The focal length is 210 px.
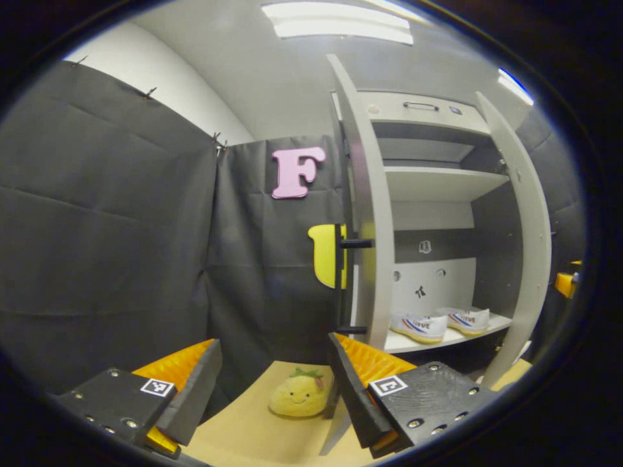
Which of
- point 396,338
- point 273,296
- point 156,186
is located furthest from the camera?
point 273,296

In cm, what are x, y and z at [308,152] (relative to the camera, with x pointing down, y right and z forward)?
(-54.1, -0.2, 114.8)

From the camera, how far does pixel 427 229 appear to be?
0.680 m

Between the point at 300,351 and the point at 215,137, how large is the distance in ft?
5.286

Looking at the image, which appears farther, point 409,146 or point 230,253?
point 230,253

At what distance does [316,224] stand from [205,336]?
2.942 ft

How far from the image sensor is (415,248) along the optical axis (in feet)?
2.239

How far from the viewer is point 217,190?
1.099 meters

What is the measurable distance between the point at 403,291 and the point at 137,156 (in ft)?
3.958

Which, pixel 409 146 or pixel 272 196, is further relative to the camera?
pixel 272 196

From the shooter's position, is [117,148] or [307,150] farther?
[307,150]

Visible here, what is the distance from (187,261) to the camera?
0.857 meters

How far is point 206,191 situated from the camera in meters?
1.048

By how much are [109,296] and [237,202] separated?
85.3cm

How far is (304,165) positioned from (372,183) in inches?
40.46

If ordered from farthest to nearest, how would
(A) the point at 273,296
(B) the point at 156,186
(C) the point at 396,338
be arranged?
(A) the point at 273,296 → (B) the point at 156,186 → (C) the point at 396,338

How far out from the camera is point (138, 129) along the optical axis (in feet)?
1.805

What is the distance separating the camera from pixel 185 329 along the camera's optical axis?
745 mm

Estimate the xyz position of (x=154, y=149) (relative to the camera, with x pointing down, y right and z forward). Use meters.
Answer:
(-0.447, -0.685, 0.667)

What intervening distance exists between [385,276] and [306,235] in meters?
0.881

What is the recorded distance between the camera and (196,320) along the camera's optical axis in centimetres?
83.2

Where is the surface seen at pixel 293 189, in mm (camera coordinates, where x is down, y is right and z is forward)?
(-275, -94, 1123)

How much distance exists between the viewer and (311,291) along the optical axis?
0.972 metres
